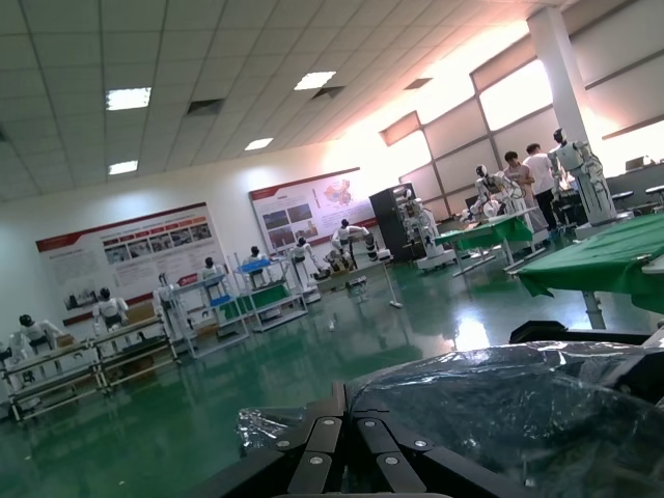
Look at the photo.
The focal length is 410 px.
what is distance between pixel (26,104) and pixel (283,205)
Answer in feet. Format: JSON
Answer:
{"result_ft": 15}
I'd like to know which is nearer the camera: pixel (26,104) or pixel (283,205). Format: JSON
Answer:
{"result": "pixel (26,104)"}
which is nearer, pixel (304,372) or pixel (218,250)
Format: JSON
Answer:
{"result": "pixel (304,372)"}
